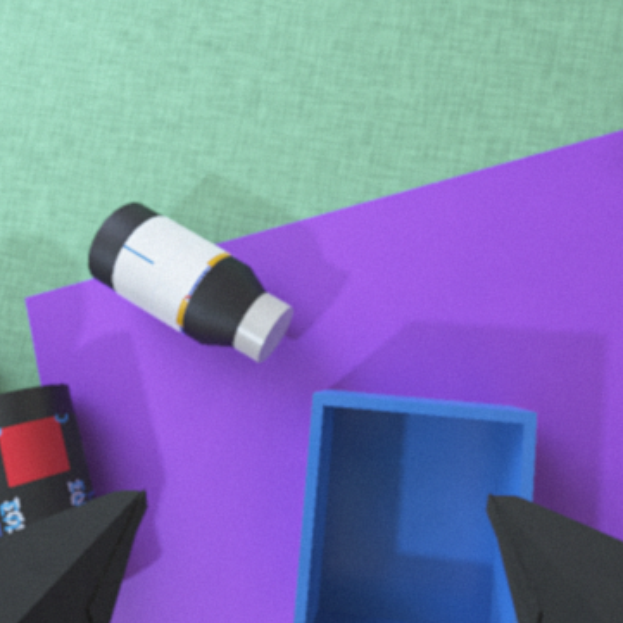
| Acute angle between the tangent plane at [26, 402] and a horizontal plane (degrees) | 44 deg |
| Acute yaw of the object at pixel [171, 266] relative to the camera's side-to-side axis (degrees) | 31 deg |
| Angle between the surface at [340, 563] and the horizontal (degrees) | 0 deg |
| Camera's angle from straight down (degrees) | 11 deg |
